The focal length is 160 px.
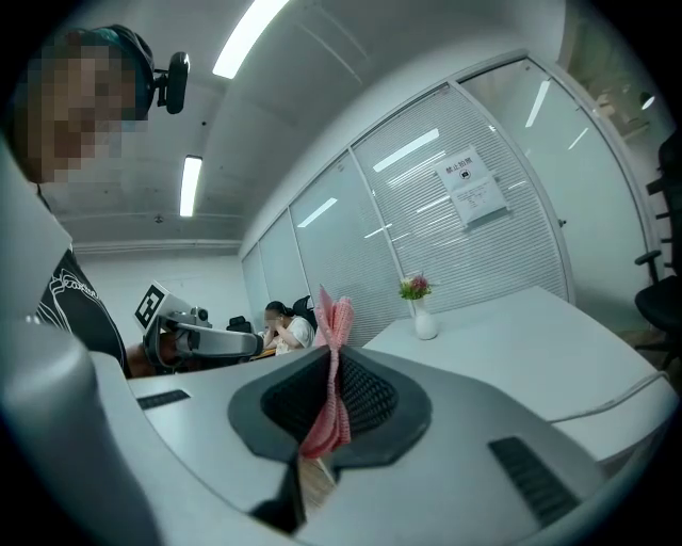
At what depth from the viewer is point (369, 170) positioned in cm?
137.3

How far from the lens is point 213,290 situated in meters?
3.30

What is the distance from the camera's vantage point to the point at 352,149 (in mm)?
1463

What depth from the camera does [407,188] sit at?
1.16 m

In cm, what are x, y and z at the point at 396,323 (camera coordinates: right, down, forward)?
(45.5, 41.9, 116.3)

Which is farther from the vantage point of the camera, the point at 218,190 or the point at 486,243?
the point at 218,190

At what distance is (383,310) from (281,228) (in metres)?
1.96

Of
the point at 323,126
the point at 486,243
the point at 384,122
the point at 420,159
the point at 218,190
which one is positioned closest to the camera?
the point at 486,243

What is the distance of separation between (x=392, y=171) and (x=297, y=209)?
4.517ft

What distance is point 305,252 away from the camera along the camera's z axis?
208.7cm

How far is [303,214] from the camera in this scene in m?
2.06

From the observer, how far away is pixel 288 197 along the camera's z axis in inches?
88.01

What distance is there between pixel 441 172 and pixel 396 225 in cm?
54.2

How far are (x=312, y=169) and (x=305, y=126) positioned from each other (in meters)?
0.84

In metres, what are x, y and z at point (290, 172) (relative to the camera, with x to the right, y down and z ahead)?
(-0.718, -1.470, 2.173)

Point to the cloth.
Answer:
[334, 367]

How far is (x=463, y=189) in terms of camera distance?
2.908ft

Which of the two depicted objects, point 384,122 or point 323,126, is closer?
point 384,122
